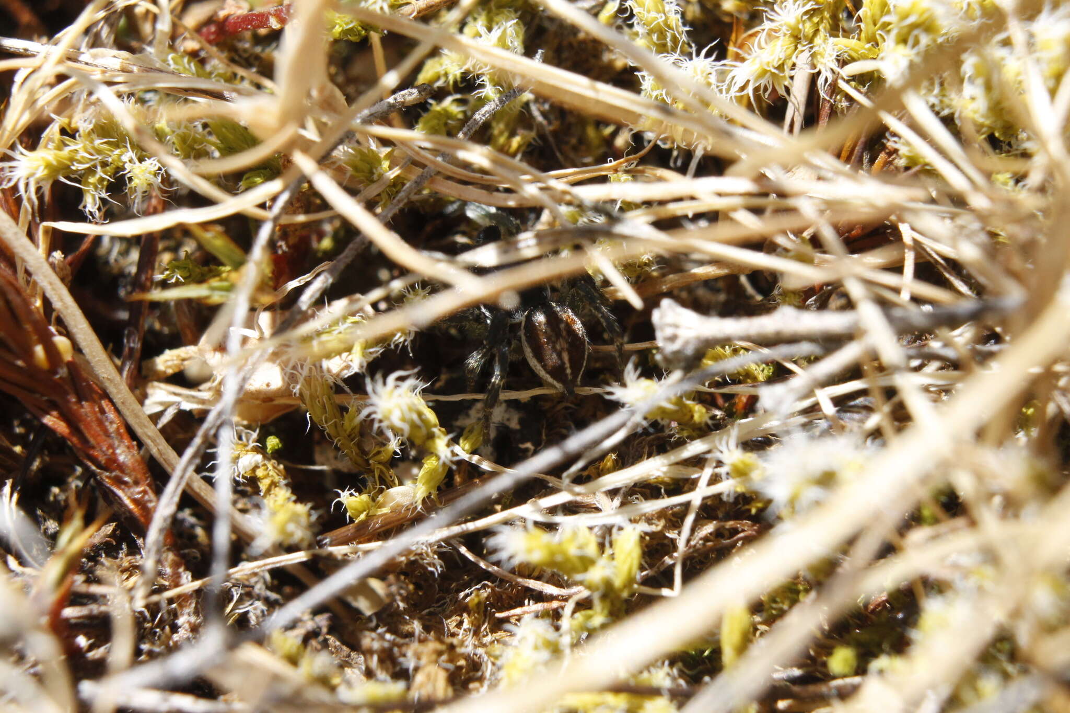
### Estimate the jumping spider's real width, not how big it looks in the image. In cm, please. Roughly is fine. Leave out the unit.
1

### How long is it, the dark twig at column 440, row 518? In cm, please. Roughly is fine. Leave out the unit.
4

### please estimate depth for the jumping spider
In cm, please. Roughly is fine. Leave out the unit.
5

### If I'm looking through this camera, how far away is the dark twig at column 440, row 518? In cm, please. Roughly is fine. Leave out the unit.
4

